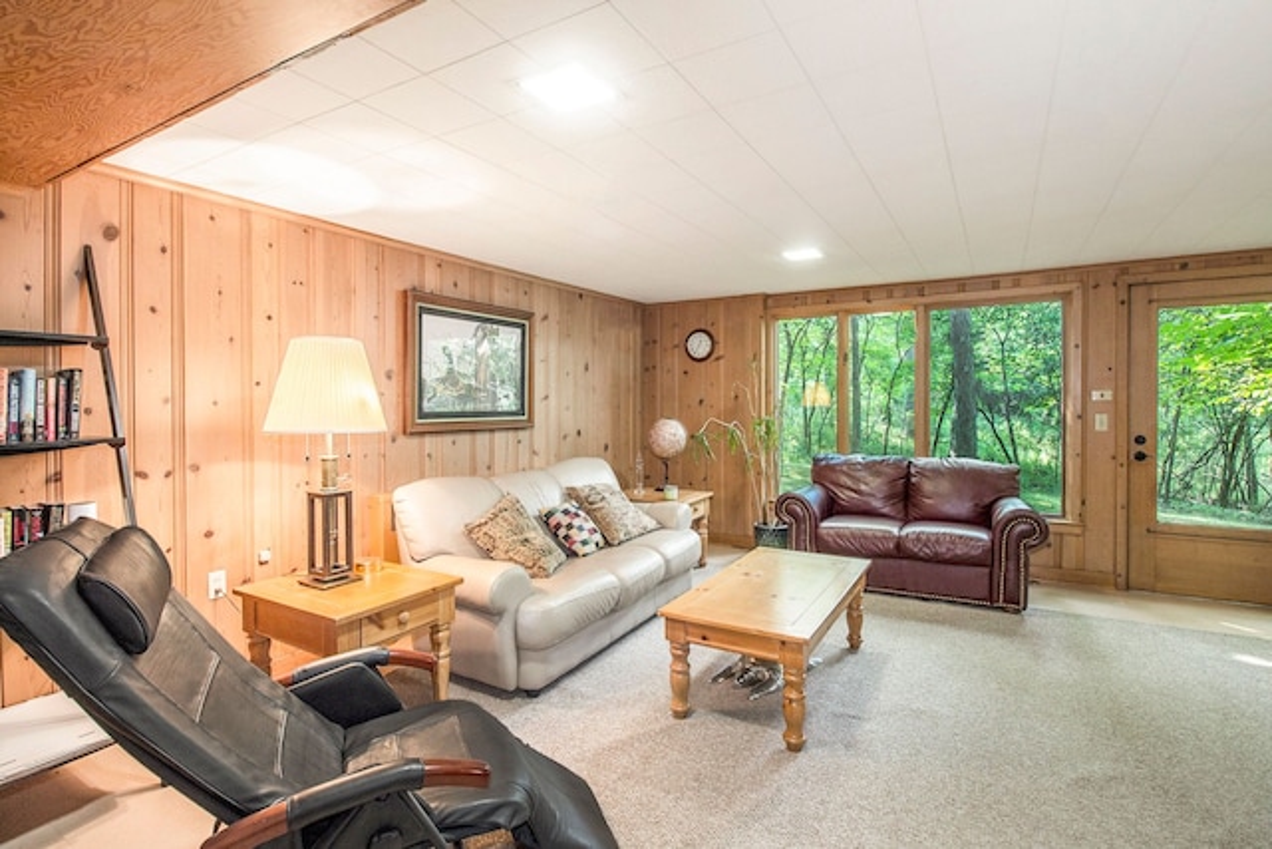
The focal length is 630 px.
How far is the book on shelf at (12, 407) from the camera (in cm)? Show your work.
Endpoints: (14, 369), (11, 444)
Real span ≈ 25.0 cm
Span in pixels = √((14 − 11)² + (444 − 369)²) = 75 px
Depth = focal length × real span / span in pixels = 630 × 25.0 / 75 = 210.0 cm
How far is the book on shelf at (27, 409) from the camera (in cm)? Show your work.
Endpoints: (28, 368), (27, 442)
Real span ≈ 25.1 cm
Span in pixels = √((28 − 27)² + (442 − 368)²) = 74 px
Depth = focal length × real span / span in pixels = 630 × 25.1 / 74 = 213.7 cm
